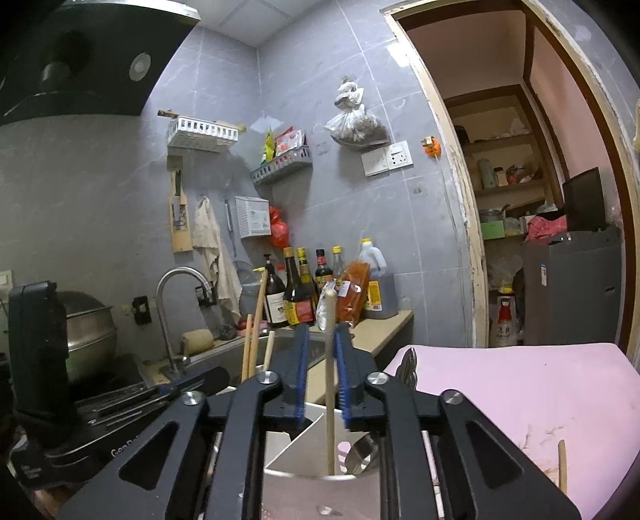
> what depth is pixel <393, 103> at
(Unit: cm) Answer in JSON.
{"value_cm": 68.8}
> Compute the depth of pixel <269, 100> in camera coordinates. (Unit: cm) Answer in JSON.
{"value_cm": 102.4}
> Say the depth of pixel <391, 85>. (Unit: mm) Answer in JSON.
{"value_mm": 675}
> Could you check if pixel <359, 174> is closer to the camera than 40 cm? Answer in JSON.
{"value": false}
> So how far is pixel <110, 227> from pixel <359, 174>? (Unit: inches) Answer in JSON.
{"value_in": 32.9}
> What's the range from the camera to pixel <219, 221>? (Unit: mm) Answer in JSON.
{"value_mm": 849}
